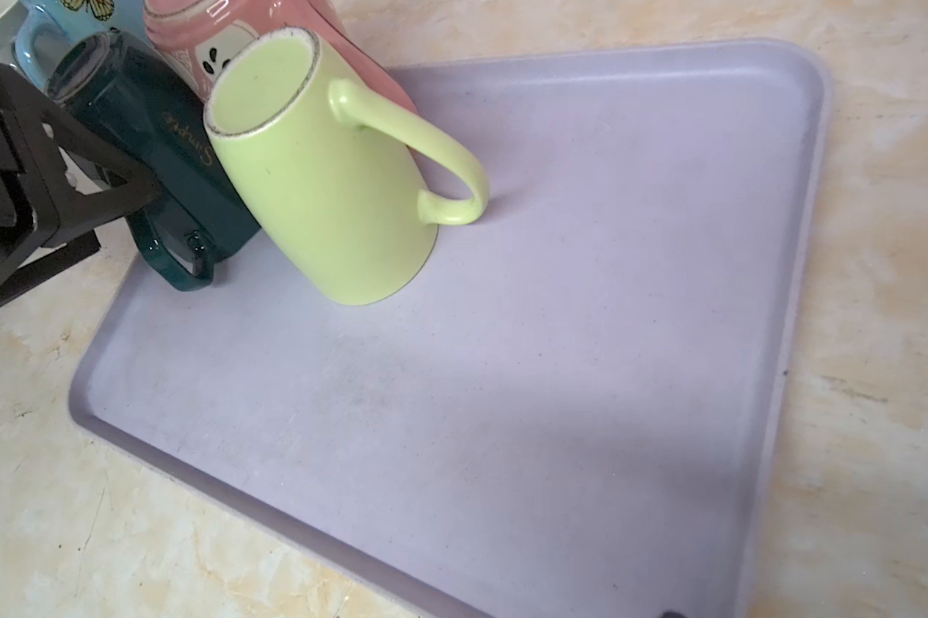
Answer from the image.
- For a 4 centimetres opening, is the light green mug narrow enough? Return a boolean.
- False
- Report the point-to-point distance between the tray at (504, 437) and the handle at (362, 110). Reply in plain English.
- distance from the tray at (504, 437) to the handle at (362, 110) is roughly 13.8 centimetres
